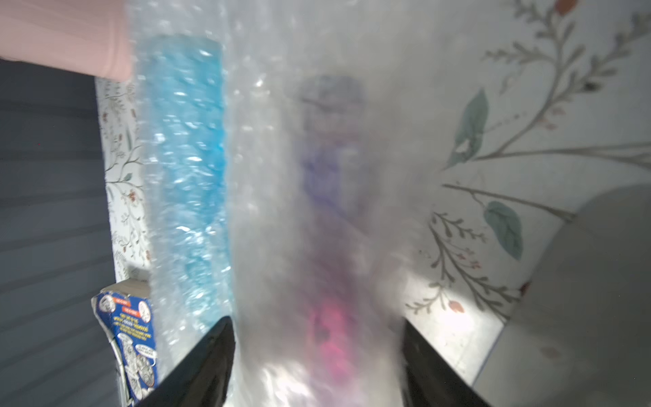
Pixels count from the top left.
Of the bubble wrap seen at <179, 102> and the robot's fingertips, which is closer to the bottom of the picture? the robot's fingertips
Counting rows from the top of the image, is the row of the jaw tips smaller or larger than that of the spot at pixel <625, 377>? smaller
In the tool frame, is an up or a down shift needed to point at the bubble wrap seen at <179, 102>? up
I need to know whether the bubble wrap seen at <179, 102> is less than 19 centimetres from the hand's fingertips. yep
